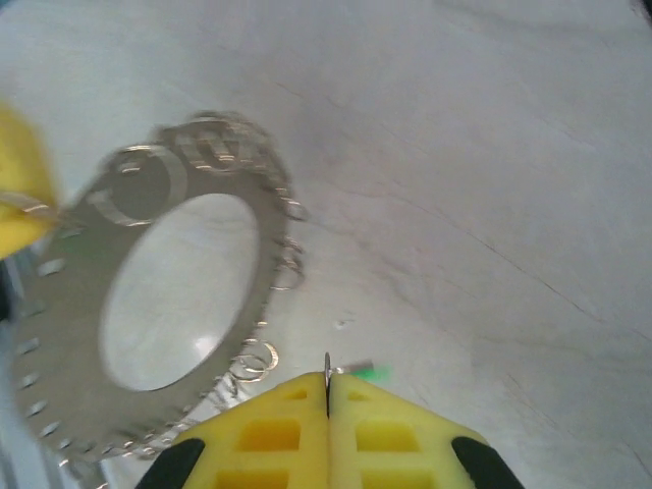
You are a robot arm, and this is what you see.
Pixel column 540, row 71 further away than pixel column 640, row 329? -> Yes.
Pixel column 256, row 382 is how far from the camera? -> ~22.9 cm.
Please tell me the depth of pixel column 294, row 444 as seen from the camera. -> ~7.0 cm.
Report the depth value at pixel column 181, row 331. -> ~25.2 cm.
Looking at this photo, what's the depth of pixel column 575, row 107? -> ~23.1 cm.
